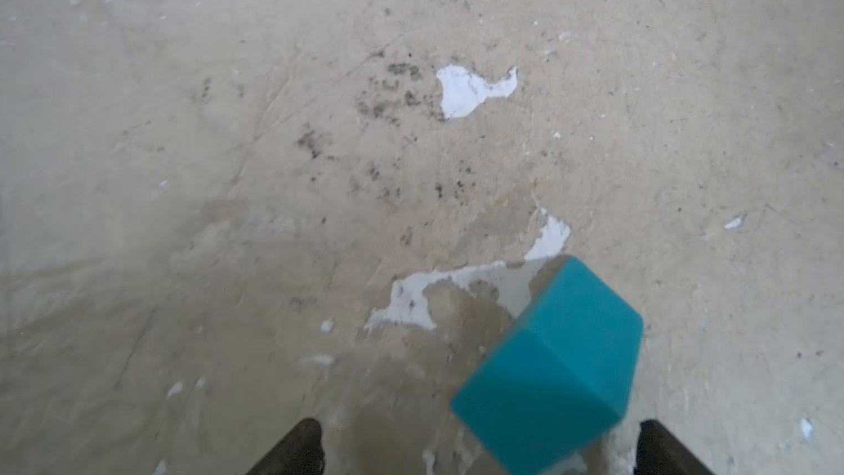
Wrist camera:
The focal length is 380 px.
My fingers need to get to the teal wedge at (x=547, y=370). Left or right, up or down, forward or back, by how much each, in m? No need to be exact. Use signs: + is right and up and forward. 0.02, 0.02, 0.00
